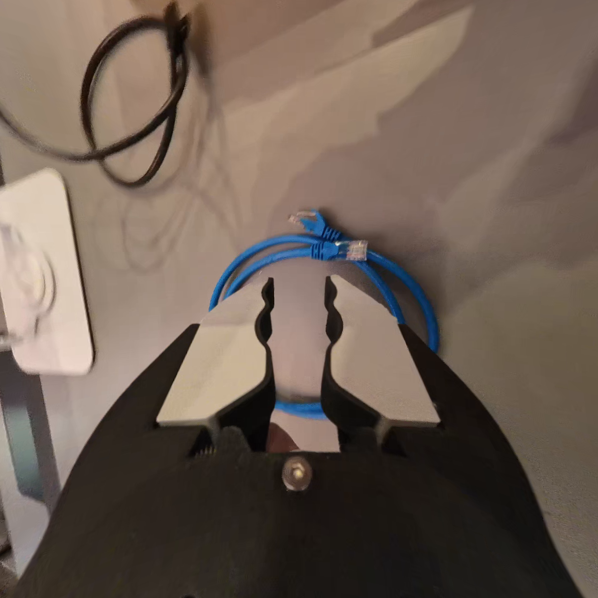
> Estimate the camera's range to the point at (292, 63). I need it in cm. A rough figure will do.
17 cm
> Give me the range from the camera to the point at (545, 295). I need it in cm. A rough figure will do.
14 cm
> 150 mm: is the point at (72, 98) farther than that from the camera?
Yep
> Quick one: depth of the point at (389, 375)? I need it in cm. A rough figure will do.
7 cm
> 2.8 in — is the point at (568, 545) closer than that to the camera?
Nope
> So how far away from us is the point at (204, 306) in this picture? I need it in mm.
224 mm
